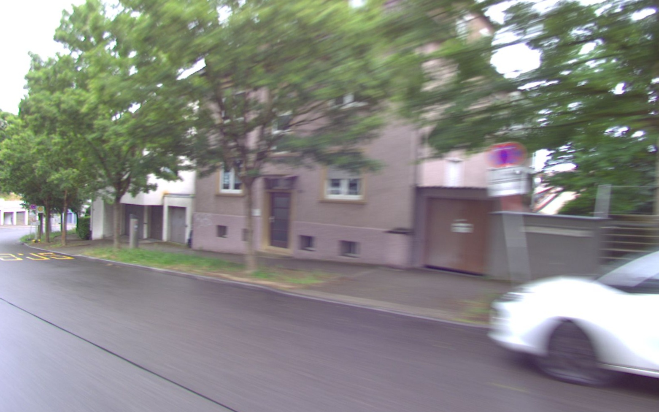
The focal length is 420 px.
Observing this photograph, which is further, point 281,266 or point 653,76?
point 281,266

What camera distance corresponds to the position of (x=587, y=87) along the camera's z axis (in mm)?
7574

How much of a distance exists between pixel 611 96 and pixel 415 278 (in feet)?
18.7

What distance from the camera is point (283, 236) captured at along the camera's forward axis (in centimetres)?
1937

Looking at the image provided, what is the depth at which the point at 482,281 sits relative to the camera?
10312 mm

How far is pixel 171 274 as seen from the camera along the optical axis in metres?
12.6

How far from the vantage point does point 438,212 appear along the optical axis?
12.6 metres

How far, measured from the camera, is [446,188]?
1232 cm

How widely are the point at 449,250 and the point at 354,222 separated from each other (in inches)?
125

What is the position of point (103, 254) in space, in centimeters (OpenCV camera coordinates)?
(-959, 201, 1735)

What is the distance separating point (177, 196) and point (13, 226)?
5974cm

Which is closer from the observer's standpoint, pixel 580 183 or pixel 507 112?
pixel 507 112

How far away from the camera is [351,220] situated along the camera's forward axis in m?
14.1

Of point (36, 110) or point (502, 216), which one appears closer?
point (502, 216)

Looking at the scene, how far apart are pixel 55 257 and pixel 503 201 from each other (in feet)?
62.1

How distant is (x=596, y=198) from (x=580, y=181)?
233cm

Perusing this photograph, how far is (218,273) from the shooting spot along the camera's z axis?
39.6 feet

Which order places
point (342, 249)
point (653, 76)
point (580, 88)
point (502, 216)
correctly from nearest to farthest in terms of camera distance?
1. point (653, 76)
2. point (580, 88)
3. point (502, 216)
4. point (342, 249)

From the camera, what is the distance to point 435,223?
12.7m

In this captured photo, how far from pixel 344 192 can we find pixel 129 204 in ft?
57.6

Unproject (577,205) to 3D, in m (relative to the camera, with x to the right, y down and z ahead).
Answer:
(12.19, -0.04, 21.44)

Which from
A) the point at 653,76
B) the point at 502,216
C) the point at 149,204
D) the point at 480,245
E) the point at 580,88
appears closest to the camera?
the point at 653,76

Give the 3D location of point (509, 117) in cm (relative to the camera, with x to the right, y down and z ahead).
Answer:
(361, -175, 872)
